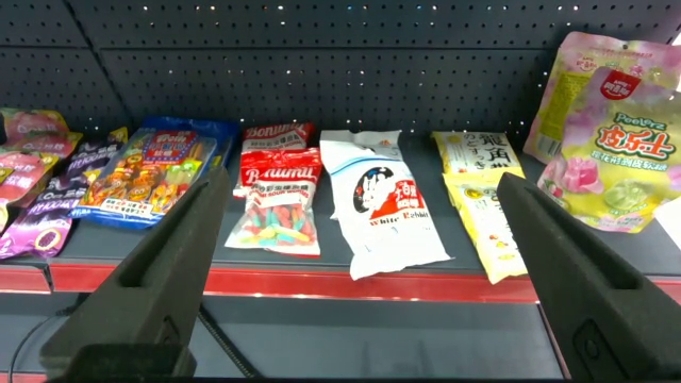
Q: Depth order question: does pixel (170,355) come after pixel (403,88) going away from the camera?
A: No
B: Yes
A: A
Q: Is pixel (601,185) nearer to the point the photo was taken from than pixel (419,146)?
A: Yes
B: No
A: A
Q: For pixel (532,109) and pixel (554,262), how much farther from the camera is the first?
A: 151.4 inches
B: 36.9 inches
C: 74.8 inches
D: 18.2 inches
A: D
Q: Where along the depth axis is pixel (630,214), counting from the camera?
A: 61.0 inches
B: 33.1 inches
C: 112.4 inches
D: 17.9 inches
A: D
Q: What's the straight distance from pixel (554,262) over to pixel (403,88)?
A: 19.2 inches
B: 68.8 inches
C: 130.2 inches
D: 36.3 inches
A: A
